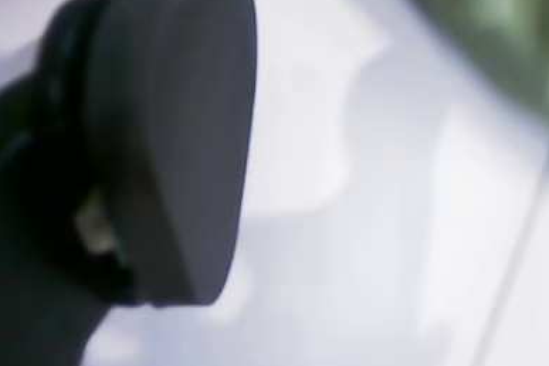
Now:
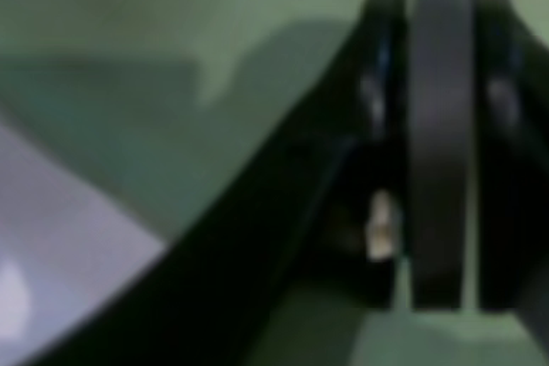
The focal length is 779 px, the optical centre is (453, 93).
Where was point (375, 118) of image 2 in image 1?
on the gripper
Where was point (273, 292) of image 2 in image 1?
on the gripper
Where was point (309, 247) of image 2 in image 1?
on the gripper
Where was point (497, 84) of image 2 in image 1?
on the gripper
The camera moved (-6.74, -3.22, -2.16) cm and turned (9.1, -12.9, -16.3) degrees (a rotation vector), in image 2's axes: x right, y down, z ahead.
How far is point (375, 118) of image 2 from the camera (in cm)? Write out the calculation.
Match in image 1: it moves with the camera, so can't triangulate
Depth by eye ≈ 8.7 cm
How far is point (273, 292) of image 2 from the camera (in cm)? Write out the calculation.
Match in image 1: it moves with the camera, so can't triangulate
Depth by eye ≈ 6.3 cm
